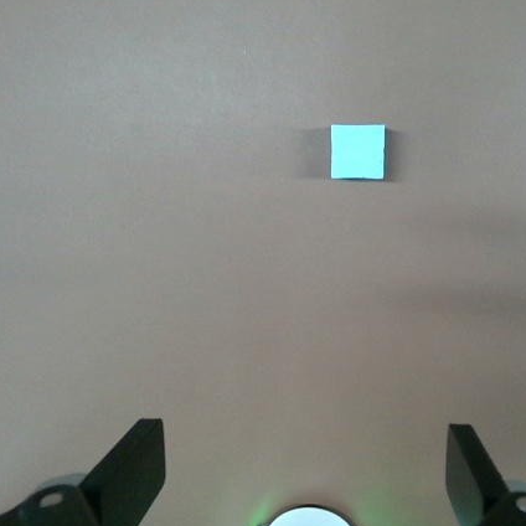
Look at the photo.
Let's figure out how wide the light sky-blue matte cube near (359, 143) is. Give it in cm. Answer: Just about 5.8 centimetres.
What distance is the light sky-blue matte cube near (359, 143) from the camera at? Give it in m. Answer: It's 0.533 metres away.
